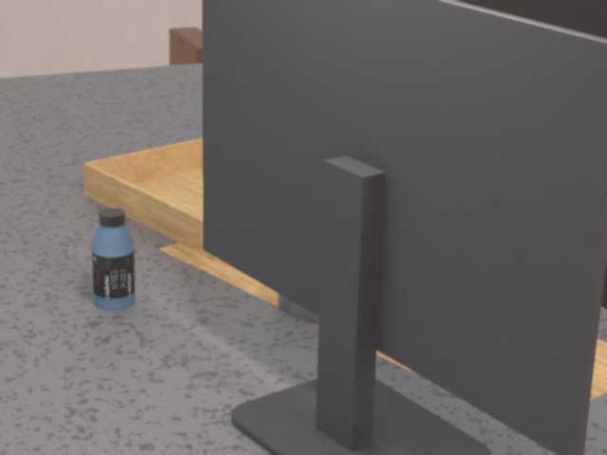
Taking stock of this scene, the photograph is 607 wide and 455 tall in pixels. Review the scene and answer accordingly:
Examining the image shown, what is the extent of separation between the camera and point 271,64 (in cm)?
124.9

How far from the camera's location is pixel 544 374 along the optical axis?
1031mm

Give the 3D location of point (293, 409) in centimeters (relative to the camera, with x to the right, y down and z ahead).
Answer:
(-1.0, 17.9, 129.7)

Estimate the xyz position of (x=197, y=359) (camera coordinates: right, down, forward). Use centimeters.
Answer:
(-11.4, 14.2, 141.4)

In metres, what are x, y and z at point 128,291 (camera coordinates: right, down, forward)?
(-0.203, 0.074, 1.527)

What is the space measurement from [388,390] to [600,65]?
51.5cm

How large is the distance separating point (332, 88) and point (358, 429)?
316 millimetres

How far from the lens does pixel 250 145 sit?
4.284ft

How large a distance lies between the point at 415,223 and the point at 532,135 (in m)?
0.166

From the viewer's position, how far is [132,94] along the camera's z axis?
2410 mm

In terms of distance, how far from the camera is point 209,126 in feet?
4.470

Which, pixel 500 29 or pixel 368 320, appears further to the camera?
pixel 368 320

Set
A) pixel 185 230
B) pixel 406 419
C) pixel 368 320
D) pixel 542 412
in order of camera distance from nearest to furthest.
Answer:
pixel 542 412 → pixel 368 320 → pixel 406 419 → pixel 185 230

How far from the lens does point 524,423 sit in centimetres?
106.1

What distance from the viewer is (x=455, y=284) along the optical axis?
1.096 meters

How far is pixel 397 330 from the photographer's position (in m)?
1.172

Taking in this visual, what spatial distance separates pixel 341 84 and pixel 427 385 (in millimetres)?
368

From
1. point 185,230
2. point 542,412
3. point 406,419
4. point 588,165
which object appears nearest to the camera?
point 588,165

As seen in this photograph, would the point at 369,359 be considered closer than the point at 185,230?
Yes

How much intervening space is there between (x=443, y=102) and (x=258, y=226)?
1.050ft

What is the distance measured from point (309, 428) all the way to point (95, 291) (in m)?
0.384

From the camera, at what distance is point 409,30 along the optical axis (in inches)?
42.54

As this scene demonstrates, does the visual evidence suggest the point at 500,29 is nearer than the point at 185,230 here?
Yes
